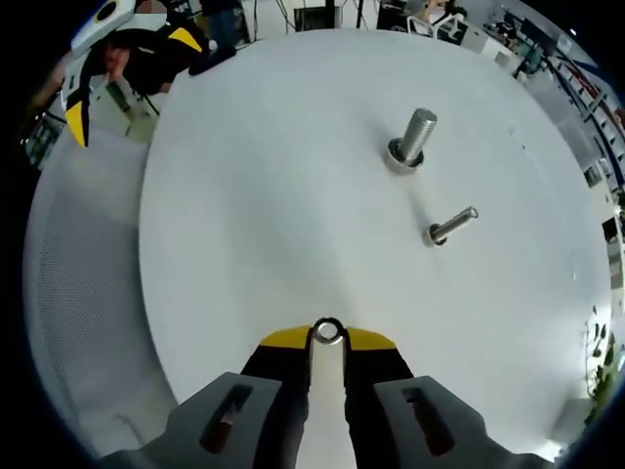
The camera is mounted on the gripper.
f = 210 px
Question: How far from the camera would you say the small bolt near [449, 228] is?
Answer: Depth: 0.125 meters.

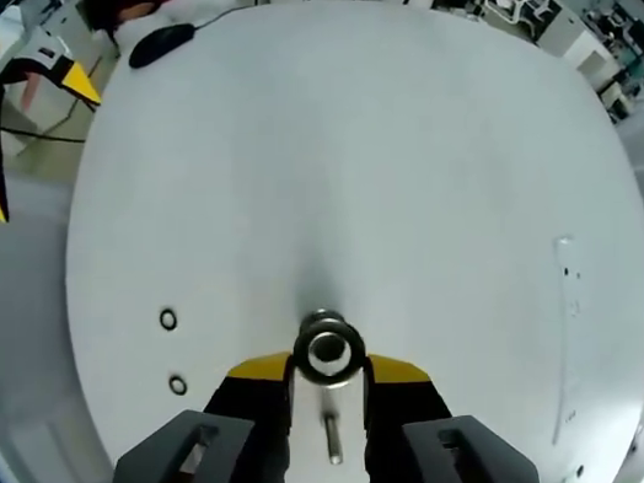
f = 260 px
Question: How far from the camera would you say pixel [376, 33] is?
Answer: Depth: 0.271 meters.

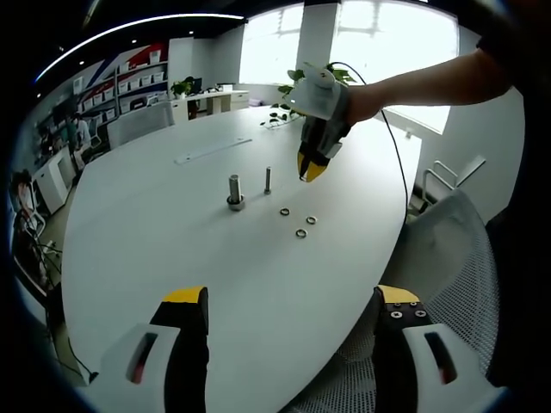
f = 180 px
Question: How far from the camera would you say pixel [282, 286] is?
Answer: Depth: 0.229 meters.

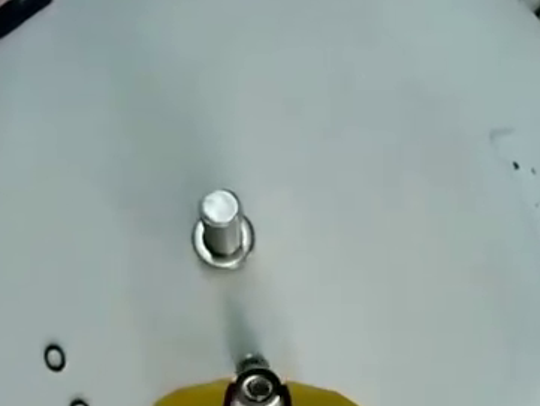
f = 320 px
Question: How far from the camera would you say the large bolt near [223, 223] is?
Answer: Depth: 0.133 meters.

